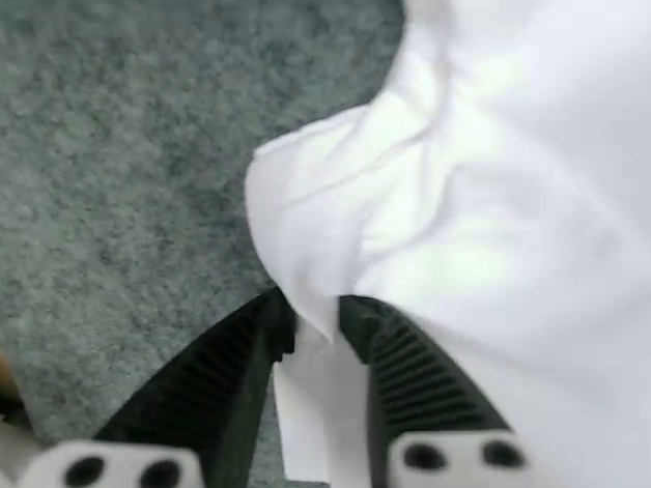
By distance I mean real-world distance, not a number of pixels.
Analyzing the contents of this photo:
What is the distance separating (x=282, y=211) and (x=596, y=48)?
0.066m

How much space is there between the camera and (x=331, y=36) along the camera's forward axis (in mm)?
86

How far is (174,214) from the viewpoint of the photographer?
111 millimetres

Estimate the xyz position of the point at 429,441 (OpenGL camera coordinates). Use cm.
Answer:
(1.7, -3.2, -7.7)

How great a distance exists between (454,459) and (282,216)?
58 mm

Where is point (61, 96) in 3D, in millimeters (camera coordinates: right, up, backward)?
(-57, 32, -100)

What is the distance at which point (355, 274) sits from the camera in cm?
10.9

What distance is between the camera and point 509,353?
0.113 meters

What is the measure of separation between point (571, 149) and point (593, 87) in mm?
11

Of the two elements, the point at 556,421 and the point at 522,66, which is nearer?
the point at 522,66

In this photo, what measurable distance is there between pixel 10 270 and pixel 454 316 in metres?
0.119

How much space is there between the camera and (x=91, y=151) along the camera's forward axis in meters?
0.106

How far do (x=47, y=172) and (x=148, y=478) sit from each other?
0.251 feet

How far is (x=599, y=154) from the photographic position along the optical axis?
0.288 ft

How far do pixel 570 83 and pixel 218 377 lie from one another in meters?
0.087

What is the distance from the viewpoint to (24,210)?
11.8 cm

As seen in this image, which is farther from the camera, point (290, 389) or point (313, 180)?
point (290, 389)

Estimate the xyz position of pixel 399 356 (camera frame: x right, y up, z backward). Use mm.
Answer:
(16, -24, -100)

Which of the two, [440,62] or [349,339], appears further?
[349,339]

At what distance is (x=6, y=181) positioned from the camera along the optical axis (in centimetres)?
11.5

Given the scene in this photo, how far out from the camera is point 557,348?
0.361 ft
